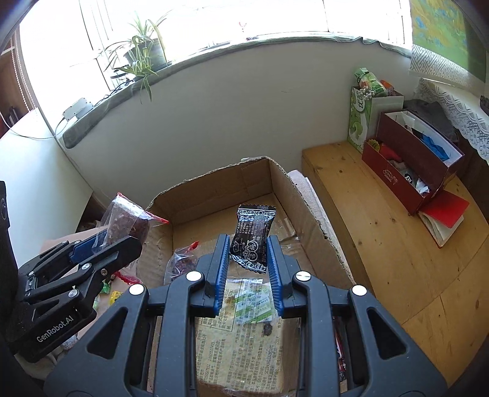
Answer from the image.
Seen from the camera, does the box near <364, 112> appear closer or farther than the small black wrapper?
farther
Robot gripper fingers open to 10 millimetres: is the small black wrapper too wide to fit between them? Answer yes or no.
yes
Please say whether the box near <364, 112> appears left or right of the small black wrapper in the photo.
right
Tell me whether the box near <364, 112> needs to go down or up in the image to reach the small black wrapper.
down
